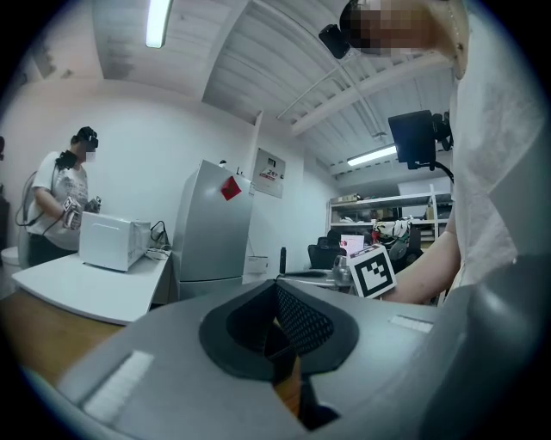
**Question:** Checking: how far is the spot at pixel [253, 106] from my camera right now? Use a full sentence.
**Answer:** The camera sees the spot at pixel [253, 106] at a depth of 1.62 m.

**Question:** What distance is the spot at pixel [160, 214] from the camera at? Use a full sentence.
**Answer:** The spot at pixel [160, 214] sits 1.10 m from the camera.

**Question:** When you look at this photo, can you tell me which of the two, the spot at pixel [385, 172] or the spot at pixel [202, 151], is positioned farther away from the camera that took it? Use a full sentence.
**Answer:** Looking at the spot at pixel [385, 172] and the spot at pixel [202, 151], the one further back is the spot at pixel [385, 172].

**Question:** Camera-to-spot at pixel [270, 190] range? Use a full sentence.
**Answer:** Relative to the camera, the spot at pixel [270, 190] sits at a depth of 1.67 m.

